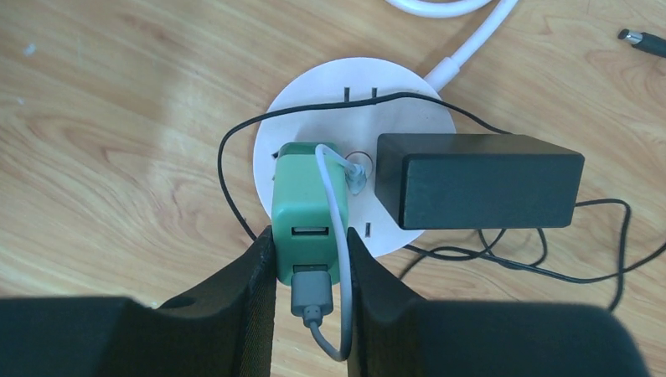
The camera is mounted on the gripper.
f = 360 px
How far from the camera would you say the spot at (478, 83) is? 19.6 cm
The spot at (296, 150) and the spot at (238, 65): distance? 7.1 cm
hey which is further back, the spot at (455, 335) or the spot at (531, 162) The spot at (531, 162)
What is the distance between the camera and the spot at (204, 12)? 17.3 cm
